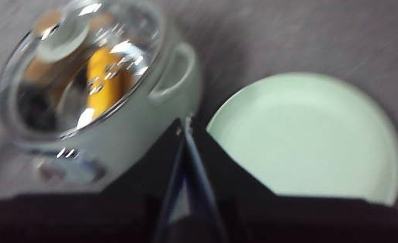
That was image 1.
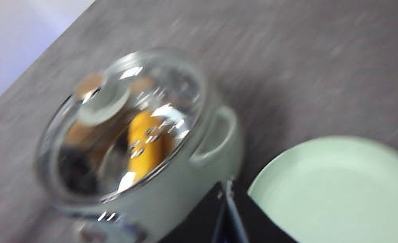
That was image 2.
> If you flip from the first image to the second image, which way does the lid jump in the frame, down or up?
down
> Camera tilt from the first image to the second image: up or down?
up
